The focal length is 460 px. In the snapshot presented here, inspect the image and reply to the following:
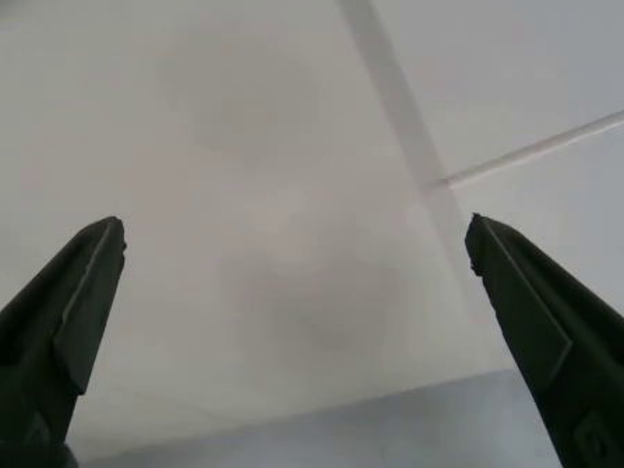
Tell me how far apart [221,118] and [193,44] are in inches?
1.40

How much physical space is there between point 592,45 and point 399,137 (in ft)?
0.265

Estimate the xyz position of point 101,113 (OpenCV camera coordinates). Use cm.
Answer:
(-8.6, -4.9, 17.8)

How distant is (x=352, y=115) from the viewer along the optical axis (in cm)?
20.2

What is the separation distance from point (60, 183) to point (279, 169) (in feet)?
0.345

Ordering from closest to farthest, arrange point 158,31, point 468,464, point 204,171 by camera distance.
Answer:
point 158,31 < point 204,171 < point 468,464

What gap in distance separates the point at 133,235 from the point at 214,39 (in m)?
0.126

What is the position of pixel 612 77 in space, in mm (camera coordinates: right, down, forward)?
(128, -67, 208)

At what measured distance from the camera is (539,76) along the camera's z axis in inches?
7.93

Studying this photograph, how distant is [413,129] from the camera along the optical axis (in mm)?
214

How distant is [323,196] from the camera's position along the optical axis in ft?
0.798

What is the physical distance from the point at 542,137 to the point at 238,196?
152 mm

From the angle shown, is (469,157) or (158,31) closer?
(158,31)

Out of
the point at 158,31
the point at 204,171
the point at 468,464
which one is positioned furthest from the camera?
the point at 468,464

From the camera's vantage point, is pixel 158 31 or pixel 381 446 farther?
pixel 381 446

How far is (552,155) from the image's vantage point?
0.801 feet

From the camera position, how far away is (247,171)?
0.717 ft

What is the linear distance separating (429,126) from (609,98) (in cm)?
8.0

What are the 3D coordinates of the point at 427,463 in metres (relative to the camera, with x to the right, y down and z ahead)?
(0.176, 0.351, 0.710)

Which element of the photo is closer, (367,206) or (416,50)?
(416,50)

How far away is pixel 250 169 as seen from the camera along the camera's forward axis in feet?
0.716

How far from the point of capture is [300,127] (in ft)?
0.664

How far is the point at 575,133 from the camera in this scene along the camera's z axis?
0.767 ft
